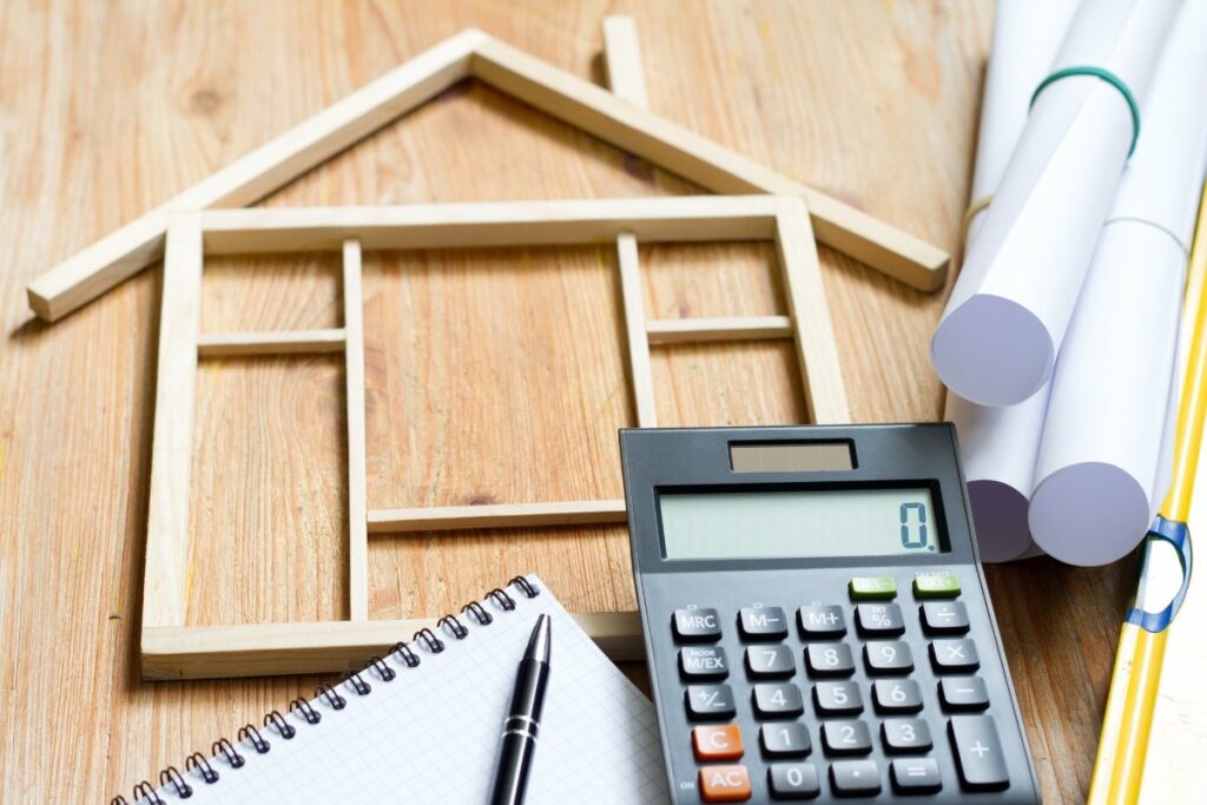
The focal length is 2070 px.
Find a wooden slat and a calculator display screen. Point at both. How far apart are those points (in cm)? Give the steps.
Wooden slat: at (171, 429), depth: about 67.6 cm
Calculator display screen: at (798, 522), depth: about 63.1 cm
Difference across the image: about 20.2 cm
Depth difference = 67.6 - 63.1 = 4.5 cm
Straight-line distance = sqrt(difference across the image^2 + depth difference^2) = sqrt(20.2^2 + 4.5^2) = 20.7 cm
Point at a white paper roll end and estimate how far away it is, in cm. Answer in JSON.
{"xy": [993, 351], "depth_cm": 64.7}
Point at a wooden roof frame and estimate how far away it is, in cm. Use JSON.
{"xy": [520, 86], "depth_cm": 80.9}
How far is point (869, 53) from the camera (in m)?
0.850
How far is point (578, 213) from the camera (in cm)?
73.9
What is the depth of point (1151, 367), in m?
0.651
